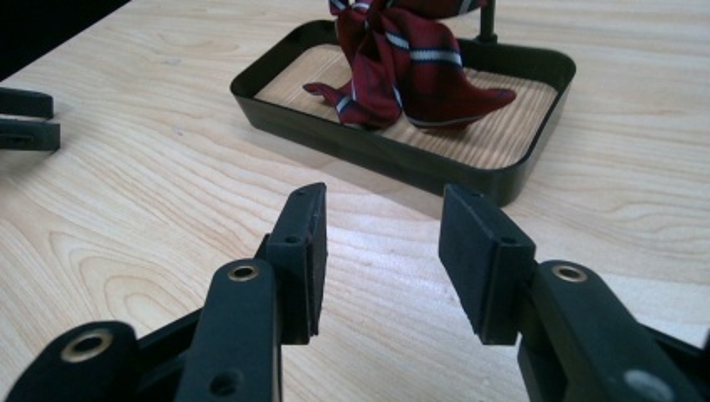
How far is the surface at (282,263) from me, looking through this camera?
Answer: 2.9 inches.
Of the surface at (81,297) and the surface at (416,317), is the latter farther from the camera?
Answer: No.
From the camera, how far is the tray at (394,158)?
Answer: 7.4 inches.
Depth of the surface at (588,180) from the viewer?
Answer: 7.0 inches.
